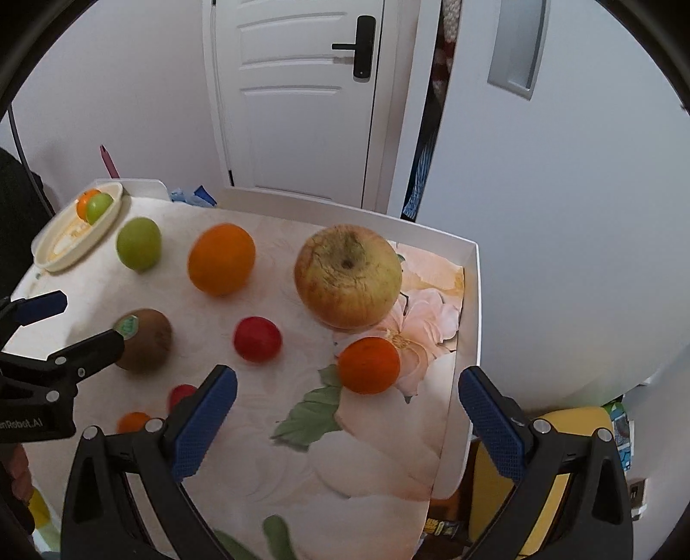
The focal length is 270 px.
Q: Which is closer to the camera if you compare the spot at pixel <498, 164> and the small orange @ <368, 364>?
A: the small orange @ <368, 364>
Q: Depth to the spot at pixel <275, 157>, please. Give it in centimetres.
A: ~112.6cm
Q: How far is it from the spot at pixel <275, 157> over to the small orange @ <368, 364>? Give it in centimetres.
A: ~125.4cm
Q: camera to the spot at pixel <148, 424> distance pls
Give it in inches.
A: ~2.4in
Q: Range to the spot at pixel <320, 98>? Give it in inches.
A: ~33.4in
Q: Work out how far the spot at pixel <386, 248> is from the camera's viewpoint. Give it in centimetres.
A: ~16.7cm
